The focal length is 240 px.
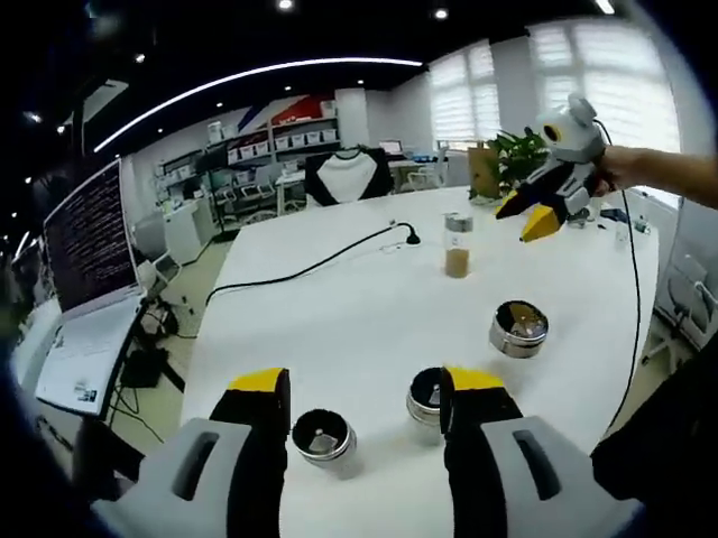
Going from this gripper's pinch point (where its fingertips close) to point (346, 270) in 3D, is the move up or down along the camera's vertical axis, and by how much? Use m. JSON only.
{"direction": "up", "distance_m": 0.044}

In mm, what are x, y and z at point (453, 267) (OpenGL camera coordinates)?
(150, 0, -390)

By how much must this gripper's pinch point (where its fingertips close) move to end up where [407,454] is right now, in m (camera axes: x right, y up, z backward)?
(0.039, -0.118, -0.037)

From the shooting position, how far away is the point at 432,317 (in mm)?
318

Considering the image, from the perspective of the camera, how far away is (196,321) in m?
1.38

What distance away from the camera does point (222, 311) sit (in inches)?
13.40

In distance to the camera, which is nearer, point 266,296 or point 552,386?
point 552,386

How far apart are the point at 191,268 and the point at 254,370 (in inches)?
99.26

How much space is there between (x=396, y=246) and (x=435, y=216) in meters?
0.24

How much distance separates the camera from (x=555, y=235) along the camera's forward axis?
1.814 feet

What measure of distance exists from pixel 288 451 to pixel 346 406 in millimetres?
77

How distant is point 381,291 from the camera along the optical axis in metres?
0.38

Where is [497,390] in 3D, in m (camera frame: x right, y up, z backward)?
(0.053, -0.050, -0.076)

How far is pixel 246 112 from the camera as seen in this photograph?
11.324 feet

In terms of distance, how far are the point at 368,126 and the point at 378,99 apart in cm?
71.6

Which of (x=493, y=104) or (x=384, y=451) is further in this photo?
(x=493, y=104)

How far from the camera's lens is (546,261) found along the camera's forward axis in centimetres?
42.9

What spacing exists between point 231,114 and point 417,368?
5152mm

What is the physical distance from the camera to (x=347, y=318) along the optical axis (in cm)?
32.5

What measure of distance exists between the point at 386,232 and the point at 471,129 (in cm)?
304.4

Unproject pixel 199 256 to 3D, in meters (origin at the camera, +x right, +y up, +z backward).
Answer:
(-2.067, 0.139, -2.376)

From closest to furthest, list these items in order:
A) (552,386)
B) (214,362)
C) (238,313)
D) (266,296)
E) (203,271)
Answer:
(552,386) → (214,362) → (238,313) → (266,296) → (203,271)

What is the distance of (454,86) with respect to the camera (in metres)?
2.52

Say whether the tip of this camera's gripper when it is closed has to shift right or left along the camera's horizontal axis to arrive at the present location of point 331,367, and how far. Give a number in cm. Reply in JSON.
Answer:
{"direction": "left", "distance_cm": 3.9}

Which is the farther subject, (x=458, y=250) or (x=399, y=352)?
(x=458, y=250)

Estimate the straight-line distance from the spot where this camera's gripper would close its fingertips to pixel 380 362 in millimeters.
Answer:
148

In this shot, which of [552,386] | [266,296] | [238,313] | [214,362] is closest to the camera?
[552,386]
